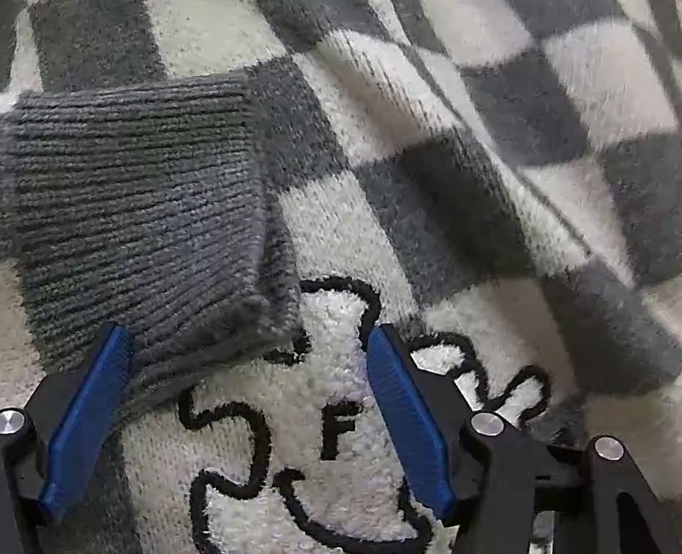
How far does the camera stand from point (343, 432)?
4.95 inches

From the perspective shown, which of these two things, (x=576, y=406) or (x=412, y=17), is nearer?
(x=576, y=406)

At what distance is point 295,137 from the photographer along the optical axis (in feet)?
0.468

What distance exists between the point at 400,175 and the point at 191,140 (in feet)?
0.223

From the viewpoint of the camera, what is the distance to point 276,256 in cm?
12.8

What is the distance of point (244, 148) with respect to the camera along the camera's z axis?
13.6 cm

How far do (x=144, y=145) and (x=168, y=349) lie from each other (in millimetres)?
63

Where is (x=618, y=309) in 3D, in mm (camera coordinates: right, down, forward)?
(88, 13, 123)

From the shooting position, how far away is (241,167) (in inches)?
5.27

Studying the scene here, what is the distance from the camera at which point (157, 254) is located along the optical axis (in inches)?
4.75

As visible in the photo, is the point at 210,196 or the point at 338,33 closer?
the point at 210,196

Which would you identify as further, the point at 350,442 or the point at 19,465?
the point at 350,442

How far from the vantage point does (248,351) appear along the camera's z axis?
0.122 metres

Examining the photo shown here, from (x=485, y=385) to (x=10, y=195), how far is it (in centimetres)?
15.9

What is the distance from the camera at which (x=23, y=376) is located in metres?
0.105

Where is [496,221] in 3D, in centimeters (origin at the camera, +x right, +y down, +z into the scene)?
(4.9, -1.6, 13.5)

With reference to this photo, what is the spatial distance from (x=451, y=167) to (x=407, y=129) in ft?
0.064
